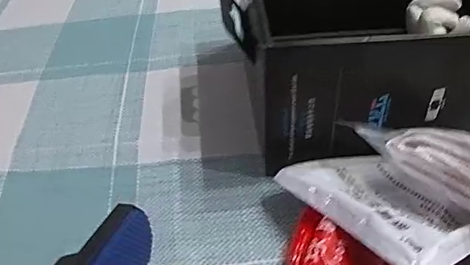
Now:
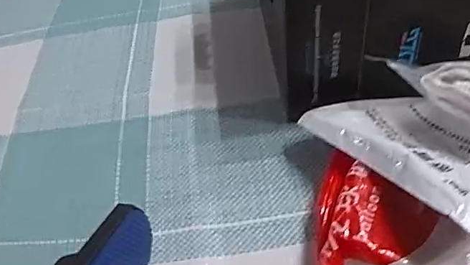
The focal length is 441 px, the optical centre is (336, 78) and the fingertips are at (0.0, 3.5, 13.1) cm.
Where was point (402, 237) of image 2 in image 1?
out of view
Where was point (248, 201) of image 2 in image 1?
[227, 247]
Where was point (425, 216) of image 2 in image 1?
out of view
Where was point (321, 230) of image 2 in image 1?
out of view
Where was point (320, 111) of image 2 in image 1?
[295, 168]
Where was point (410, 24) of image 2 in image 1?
[380, 90]
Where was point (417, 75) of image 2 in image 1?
[383, 139]
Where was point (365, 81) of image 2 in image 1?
[337, 142]
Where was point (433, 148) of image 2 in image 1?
[395, 206]
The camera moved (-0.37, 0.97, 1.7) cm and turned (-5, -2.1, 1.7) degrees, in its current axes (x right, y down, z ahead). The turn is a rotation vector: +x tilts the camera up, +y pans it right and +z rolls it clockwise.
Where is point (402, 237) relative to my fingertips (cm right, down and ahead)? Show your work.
In image 1: out of view, so can't triangulate
Depth: about 13.1 cm
Right of the camera: about 2.1 cm
Down from the camera: about 5.0 cm
Offset = (right, down, depth) - fingertips = (2.1, 5.0, 13.1) - (0.0, 3.5, 13.1) = (2.1, 1.5, 0.0) cm
Would closing now pinch that exact spot? maybe
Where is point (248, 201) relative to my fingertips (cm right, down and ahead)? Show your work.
In image 1: (227, 247)
Lens distortion: too large to triangulate
Depth: about 16.1 cm
Right of the camera: about -3.4 cm
Down from the camera: about 4.7 cm
Offset = (right, down, depth) - fingertips = (-3.4, 4.7, 16.1) - (0.0, 3.5, 13.1) = (-3.4, 1.2, 3.0) cm
Would closing now pinch that exact spot? no
